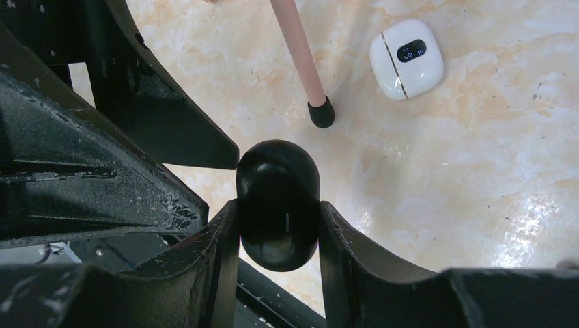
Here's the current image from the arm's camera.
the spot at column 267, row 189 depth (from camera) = 0.128 m.
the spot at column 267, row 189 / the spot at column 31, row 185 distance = 0.083 m.
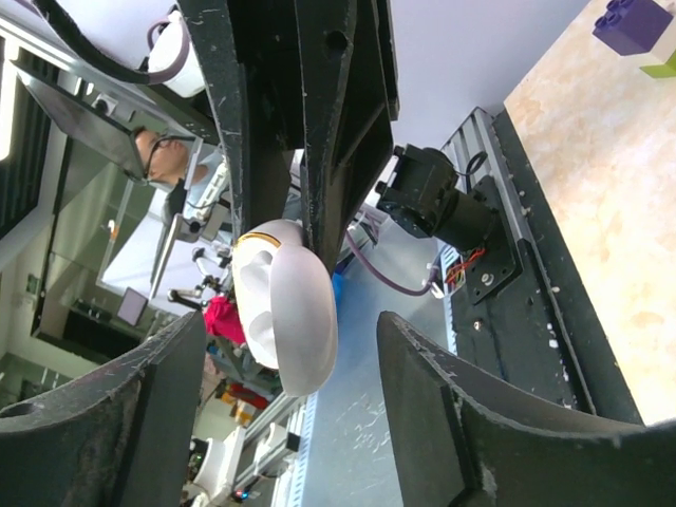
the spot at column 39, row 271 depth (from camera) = 4.189 m.
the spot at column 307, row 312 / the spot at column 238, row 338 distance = 3.068 m.
